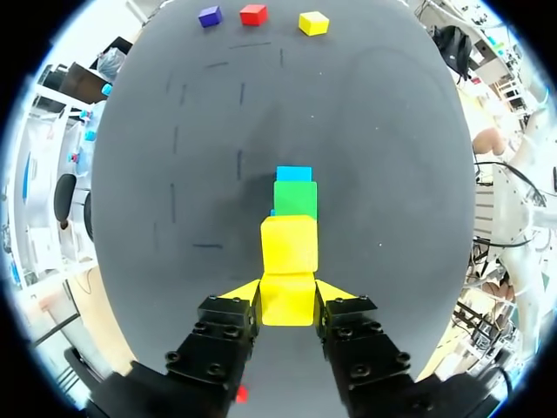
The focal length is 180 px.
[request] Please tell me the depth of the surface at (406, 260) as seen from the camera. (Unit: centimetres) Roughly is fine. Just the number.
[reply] 19
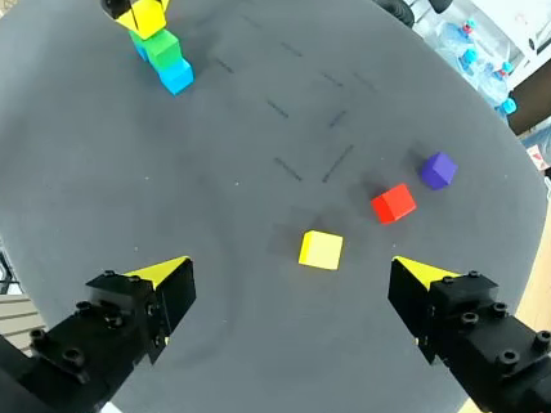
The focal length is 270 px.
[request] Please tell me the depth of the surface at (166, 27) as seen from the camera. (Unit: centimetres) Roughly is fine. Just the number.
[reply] 30
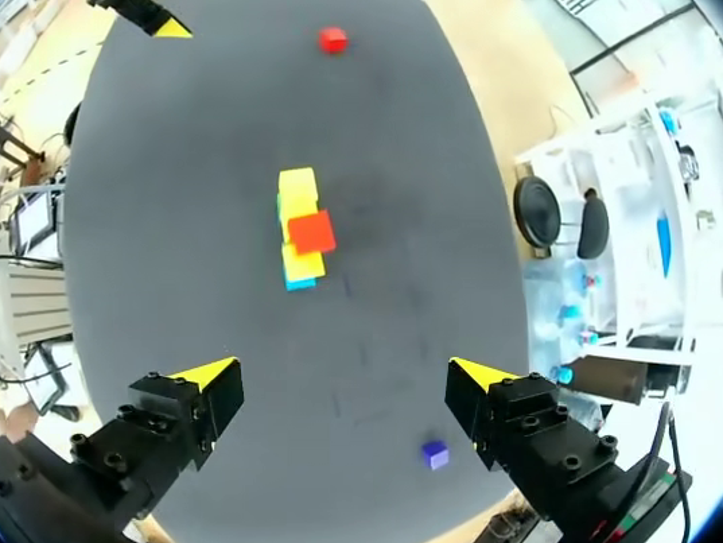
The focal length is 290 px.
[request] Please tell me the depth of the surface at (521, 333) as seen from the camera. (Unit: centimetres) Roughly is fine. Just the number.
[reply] 42
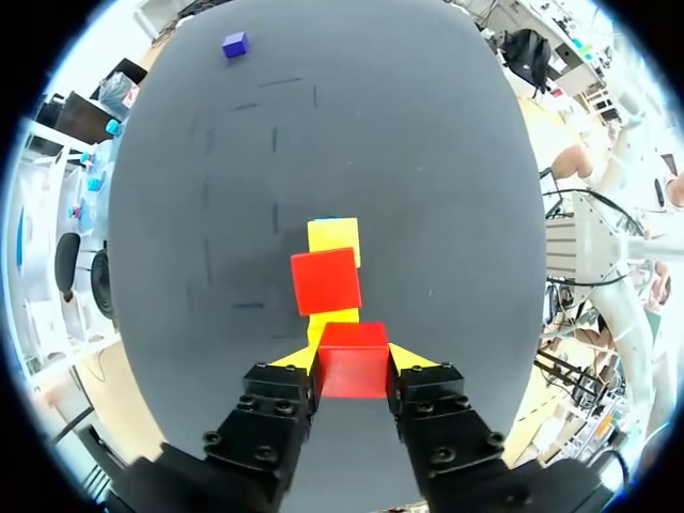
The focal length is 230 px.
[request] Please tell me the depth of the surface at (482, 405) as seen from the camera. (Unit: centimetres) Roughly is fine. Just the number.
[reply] 26
